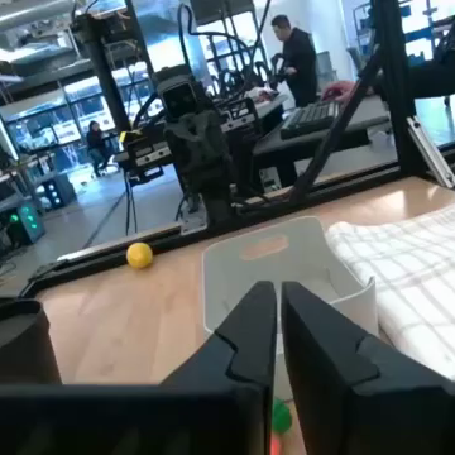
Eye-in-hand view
For a straight-on approach to the black pot seen at column 20, row 360, shift the end effector 207 millimetres left and 175 millimetres down.
Along where the gripper points, the separation between its tips and the black pot seen at column 20, row 360 is 201 millimetres.
